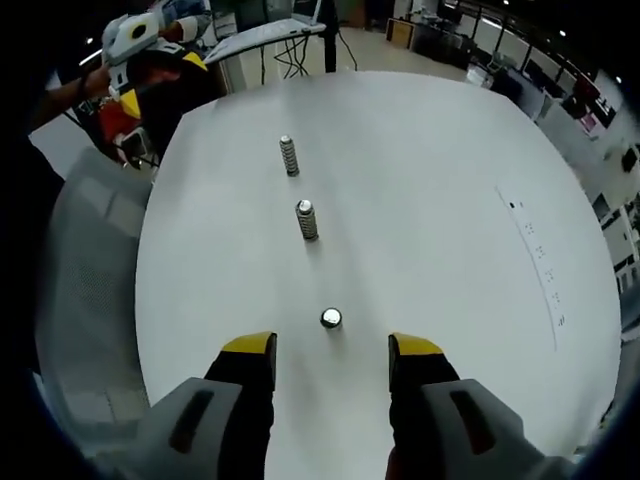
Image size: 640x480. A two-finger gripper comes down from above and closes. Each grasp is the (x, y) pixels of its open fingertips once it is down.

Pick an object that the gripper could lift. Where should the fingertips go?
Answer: [[275, 162], [304, 155]]

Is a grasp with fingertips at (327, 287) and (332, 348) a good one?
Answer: Yes

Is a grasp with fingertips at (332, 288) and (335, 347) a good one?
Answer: Yes

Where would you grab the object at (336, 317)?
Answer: [[328, 291], [336, 343]]

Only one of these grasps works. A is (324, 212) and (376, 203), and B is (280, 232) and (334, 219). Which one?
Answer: B

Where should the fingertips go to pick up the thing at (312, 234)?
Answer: [[291, 235], [323, 214]]

